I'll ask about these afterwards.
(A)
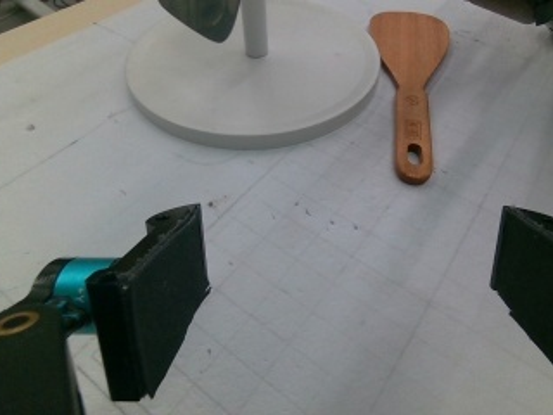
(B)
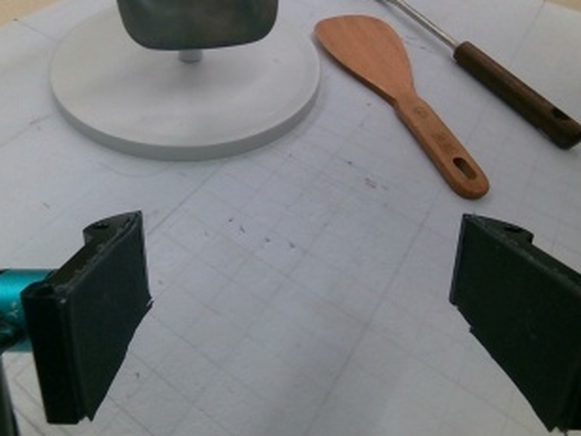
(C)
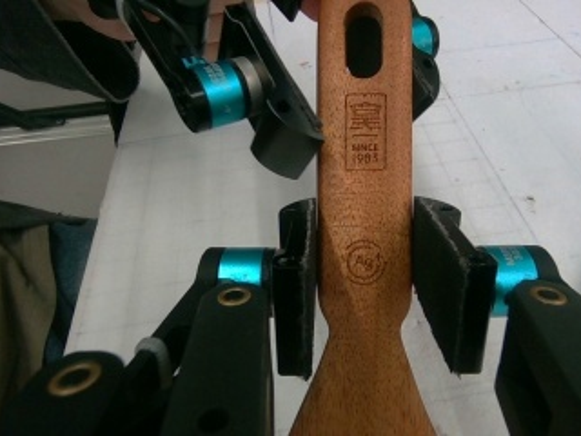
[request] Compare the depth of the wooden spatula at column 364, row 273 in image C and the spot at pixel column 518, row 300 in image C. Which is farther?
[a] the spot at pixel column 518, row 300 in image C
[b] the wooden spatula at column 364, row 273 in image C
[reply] [b]
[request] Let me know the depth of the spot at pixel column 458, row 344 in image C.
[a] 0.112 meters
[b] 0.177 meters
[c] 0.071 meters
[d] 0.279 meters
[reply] [c]
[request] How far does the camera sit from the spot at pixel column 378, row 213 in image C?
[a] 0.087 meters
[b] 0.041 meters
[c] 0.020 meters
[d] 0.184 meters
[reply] [a]
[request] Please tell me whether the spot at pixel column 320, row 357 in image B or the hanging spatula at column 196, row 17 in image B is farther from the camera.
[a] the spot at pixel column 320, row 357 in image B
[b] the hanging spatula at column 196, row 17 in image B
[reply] [b]
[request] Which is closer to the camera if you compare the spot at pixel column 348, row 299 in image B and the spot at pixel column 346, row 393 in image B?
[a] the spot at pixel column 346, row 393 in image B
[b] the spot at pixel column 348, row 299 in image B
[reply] [a]
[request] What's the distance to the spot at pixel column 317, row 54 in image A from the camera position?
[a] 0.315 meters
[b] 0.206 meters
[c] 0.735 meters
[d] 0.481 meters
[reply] [a]
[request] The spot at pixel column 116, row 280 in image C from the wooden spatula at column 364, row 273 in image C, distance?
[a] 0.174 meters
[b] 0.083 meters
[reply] [a]
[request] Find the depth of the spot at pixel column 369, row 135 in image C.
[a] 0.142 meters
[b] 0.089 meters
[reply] [b]
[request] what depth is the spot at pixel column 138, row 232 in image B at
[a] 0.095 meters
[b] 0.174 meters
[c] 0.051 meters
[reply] [a]
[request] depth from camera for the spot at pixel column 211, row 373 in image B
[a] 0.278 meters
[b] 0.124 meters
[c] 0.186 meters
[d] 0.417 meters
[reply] [c]
